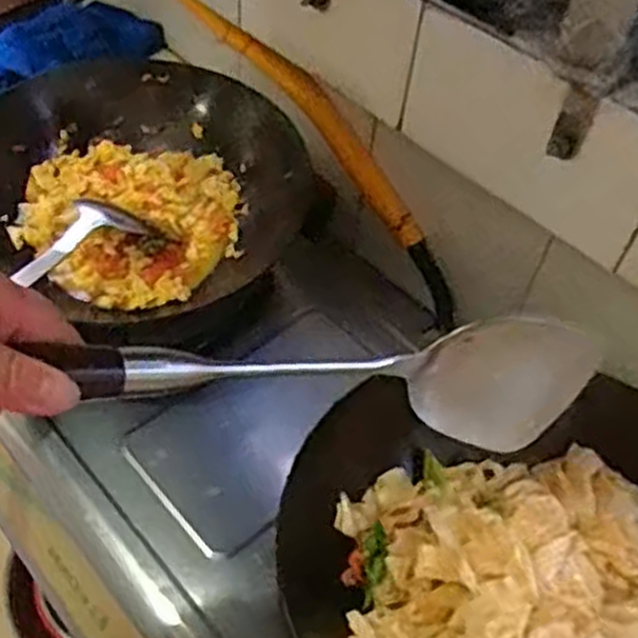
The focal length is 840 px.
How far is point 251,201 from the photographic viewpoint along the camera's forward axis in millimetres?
767

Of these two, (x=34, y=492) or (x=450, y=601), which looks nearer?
(x=450, y=601)

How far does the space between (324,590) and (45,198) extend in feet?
1.405

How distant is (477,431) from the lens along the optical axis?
20.76 inches

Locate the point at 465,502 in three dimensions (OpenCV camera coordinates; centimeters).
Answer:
(9.1, 11.9, 57.9)

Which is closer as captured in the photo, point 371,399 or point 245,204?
point 371,399

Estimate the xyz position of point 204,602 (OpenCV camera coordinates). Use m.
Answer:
(-0.085, 0.205, 0.613)

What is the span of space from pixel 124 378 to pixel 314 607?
295 millimetres

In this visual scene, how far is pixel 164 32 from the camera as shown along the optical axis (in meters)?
1.044

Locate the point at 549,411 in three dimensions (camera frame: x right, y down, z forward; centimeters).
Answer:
(12.9, 5.3, 52.3)

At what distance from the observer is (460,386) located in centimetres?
50.6

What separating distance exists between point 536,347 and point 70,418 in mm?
375

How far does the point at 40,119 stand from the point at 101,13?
0.396 meters

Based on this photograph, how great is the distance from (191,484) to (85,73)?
394mm

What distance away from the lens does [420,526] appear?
1.904 ft

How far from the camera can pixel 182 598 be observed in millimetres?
615

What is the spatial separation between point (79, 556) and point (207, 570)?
4.05 inches

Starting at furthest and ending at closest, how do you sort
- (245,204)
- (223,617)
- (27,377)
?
(245,204) → (223,617) → (27,377)

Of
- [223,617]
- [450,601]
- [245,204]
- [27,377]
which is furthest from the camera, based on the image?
[245,204]

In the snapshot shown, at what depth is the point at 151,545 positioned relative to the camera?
64.2 centimetres

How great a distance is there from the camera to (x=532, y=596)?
51.1 cm

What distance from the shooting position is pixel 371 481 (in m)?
0.597
